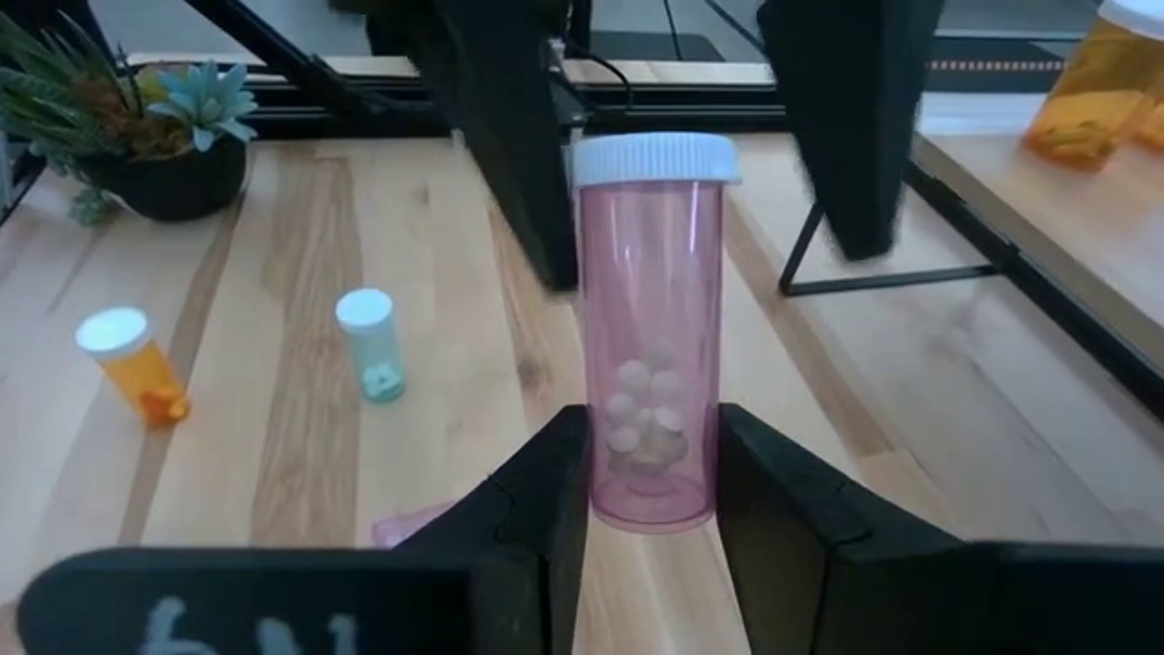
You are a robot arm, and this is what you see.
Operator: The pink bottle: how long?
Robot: 6.3 centimeters
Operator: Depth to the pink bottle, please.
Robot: 8.5 centimeters
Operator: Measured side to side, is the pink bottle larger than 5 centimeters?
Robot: no
